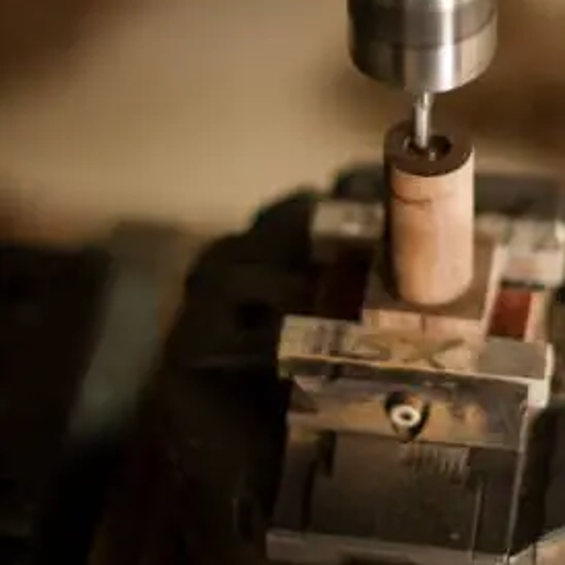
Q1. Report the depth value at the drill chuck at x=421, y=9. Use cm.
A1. 112.6 cm

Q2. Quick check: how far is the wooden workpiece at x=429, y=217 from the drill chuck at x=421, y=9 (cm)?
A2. 12.4 cm

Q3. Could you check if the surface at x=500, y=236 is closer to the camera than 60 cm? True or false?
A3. false

